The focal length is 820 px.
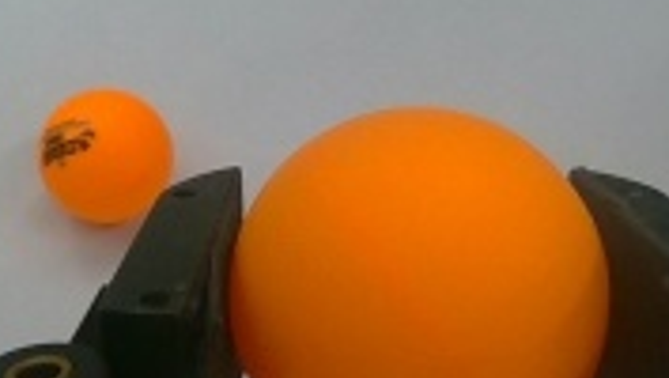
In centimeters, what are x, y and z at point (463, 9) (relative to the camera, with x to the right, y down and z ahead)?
(5.1, -7.2, 33.4)

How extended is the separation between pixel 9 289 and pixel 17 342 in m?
0.018

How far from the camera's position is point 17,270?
0.806 ft

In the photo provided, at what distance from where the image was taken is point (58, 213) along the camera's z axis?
0.259m

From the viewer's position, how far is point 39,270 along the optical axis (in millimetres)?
246

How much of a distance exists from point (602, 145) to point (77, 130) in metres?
0.181

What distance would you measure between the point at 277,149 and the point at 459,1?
10.8 cm

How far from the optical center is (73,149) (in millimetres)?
230

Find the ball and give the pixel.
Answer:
(421, 292)

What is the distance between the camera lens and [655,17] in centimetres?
34.3

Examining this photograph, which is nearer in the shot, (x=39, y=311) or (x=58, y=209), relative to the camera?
(x=39, y=311)

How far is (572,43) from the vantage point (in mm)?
329

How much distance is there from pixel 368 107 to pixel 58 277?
4.82 inches

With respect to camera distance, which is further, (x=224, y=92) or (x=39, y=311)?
(x=224, y=92)

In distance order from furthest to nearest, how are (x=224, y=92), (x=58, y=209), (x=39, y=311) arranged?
1. (x=224, y=92)
2. (x=58, y=209)
3. (x=39, y=311)

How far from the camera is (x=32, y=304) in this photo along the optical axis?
0.239m

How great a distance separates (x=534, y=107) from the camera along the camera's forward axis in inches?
12.04

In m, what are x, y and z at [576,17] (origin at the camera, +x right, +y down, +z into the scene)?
(0.098, -0.070, 0.338)
